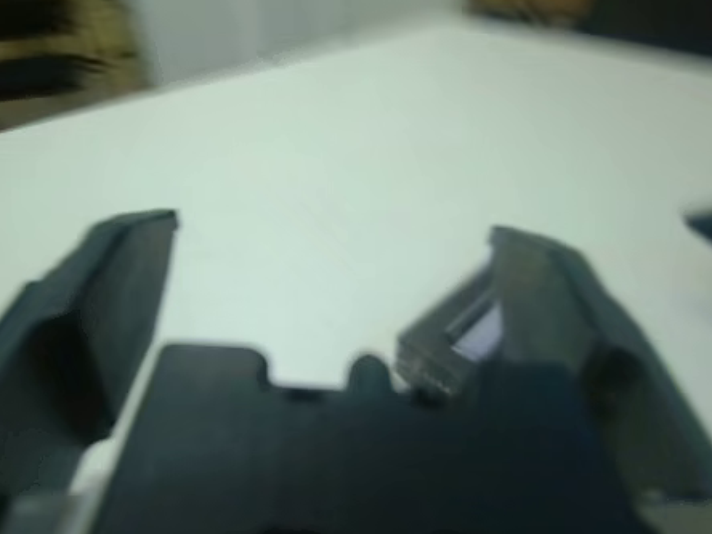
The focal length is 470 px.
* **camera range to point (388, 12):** 2.3 m.
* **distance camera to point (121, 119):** 0.6 m.
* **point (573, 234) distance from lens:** 0.4 m.
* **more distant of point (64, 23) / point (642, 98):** Point (64, 23).
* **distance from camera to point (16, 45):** 2.0 m.
